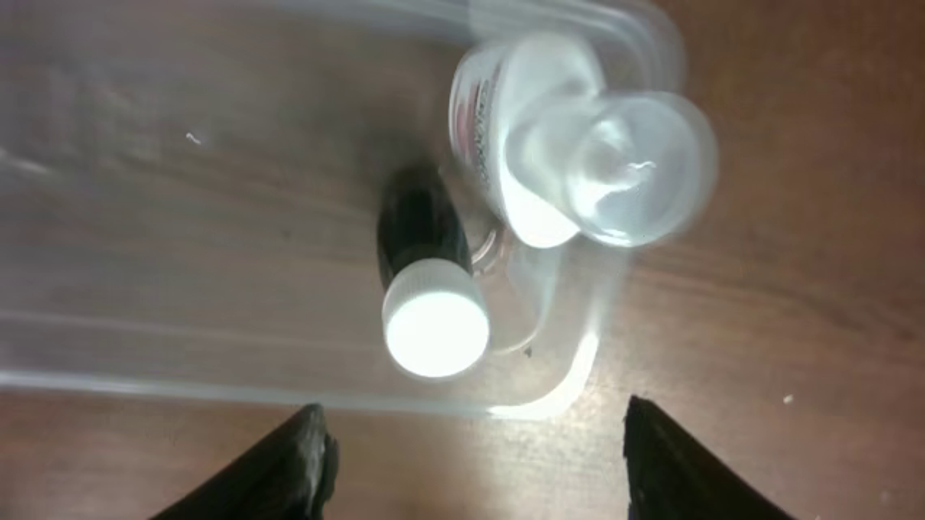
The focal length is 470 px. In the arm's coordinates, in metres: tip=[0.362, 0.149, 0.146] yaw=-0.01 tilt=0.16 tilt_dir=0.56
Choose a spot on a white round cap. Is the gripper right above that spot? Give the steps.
White round cap: at (435, 315)
Going straight down, the gripper lands at: (439, 329)
Offset right in the image ≈ -0.001 m
Offset up in the image ≈ 0.005 m
Image right, in the arm's axes = (cos(yaw), sin(yaw)) = (cos(-0.01), sin(-0.01)) = (1.000, -0.010)
Image up, in the arm's axes = (-sin(yaw), cos(yaw)) = (0.010, 1.000)
Move = offset right · image right + offset up · image up = -0.001 · (1.000, -0.010) + 0.005 · (0.010, 1.000) = (-0.001, 0.005) m
New position = tip + move = (0.362, 0.149) + (-0.001, 0.005) = (0.361, 0.154) m
Length of the move = √((-0.001)² + 0.005²) = 0.005 m
Lined up (within 0.02 m)? 0.005 < 0.02, so yes
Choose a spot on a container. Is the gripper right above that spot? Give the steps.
Container: at (213, 127)
Going straight down, the gripper lands at: (439, 329)
Offset right in the image ≈ -0.093 m
Offset up in the image ≈ 0.049 m
Image right, in the arm's axes = (cos(yaw), sin(yaw)) = (cos(-0.01), sin(-0.01)) = (1.000, -0.010)
Image up, in the arm's axes = (-sin(yaw), cos(yaw)) = (0.010, 1.000)
Move = offset right · image right + offset up · image up = -0.093 · (1.000, -0.010) + 0.049 · (0.010, 1.000) = (-0.093, 0.050) m
New position = tip + move = (0.362, 0.149) + (-0.093, 0.050) = (0.269, 0.199) m
Length of the move = √((-0.093)² + 0.050²) = 0.106 m
Lined up (within 0.02 m)? 0.106 ≥ 0.02, so no
